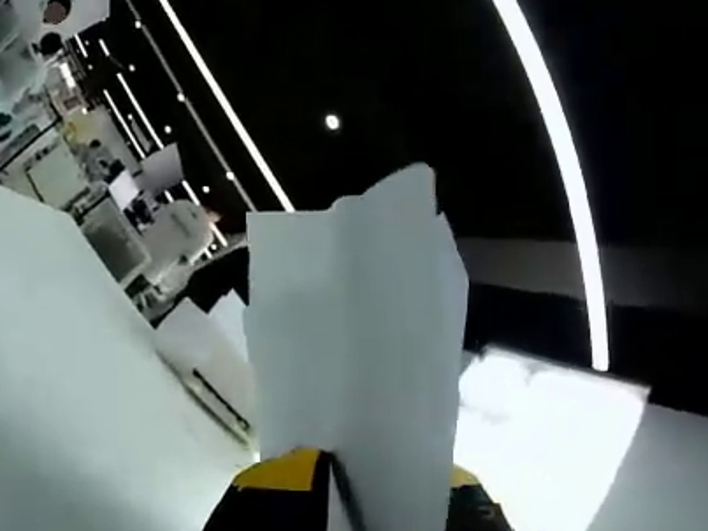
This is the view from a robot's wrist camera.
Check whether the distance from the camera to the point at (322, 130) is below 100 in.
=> no
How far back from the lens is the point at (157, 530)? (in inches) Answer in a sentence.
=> The estimated depth of the point at (157, 530) from the camera is 6 in.
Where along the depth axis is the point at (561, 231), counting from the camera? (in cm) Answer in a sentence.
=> The point at (561, 231) is at a depth of 235 cm.
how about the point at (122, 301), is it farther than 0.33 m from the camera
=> yes
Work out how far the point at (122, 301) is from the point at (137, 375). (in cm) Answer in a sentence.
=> A string stretched from the point at (122, 301) to the point at (137, 375) would measure 44 cm.
